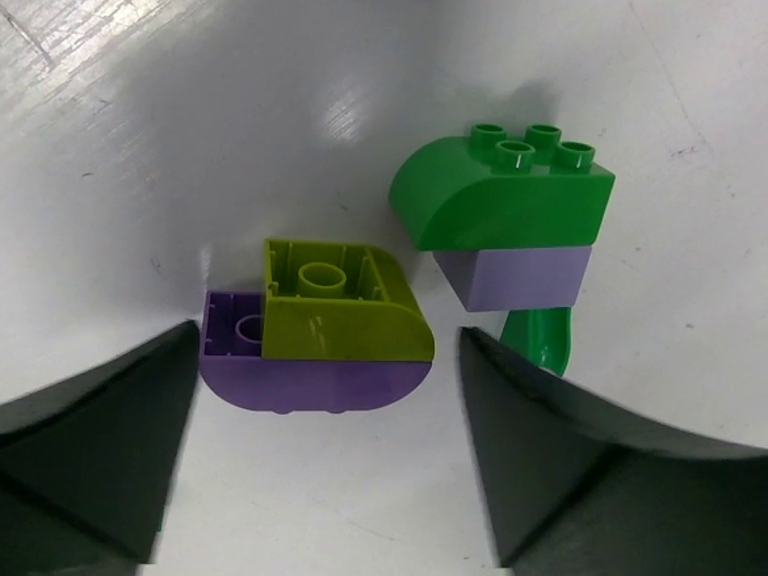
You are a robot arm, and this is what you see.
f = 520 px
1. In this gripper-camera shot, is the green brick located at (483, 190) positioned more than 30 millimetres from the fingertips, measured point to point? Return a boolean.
True
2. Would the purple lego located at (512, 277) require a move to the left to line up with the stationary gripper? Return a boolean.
True
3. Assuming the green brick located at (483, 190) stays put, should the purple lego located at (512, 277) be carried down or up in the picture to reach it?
up
